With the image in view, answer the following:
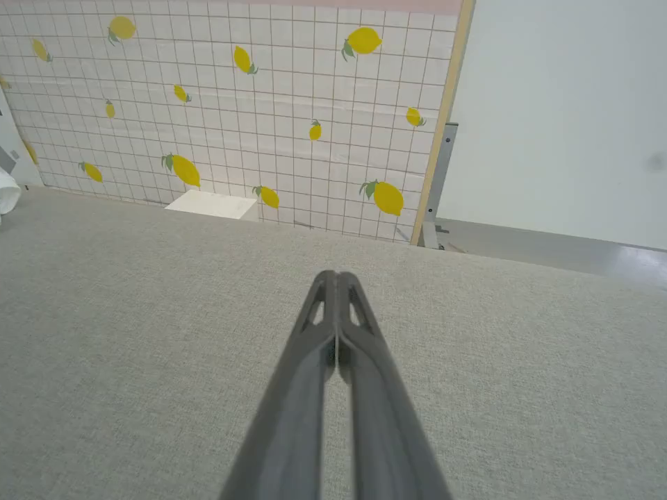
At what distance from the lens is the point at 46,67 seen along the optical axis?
35.52 inches

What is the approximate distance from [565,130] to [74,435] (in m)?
1.145

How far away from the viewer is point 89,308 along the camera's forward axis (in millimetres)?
292

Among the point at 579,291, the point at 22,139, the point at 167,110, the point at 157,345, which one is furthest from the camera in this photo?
the point at 22,139

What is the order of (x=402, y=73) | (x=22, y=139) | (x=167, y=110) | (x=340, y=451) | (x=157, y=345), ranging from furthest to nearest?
(x=22, y=139)
(x=167, y=110)
(x=402, y=73)
(x=157, y=345)
(x=340, y=451)

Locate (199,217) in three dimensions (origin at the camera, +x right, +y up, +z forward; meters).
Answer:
(-0.182, 0.044, 0.458)

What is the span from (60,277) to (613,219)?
4.284 feet

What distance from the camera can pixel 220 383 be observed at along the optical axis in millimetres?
240

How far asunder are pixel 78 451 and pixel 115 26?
99.5 cm

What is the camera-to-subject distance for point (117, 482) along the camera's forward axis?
0.185m

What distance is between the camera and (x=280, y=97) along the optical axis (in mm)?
833

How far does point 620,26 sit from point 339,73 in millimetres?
666

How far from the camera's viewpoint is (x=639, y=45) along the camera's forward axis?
78.9cm

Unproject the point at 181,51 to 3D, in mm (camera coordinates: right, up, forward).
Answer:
(-374, 489, 817)

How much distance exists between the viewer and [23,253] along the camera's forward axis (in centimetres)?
35.4

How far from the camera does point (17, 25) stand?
849 mm

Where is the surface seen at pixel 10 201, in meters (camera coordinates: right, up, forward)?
(-0.455, 0.069, 0.453)

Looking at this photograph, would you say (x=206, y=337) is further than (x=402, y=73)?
No

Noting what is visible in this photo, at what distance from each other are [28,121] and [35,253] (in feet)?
3.265

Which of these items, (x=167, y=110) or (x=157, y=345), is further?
(x=167, y=110)

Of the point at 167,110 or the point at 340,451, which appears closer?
the point at 340,451

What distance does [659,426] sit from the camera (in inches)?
9.28

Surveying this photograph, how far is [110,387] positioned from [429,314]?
0.853 feet
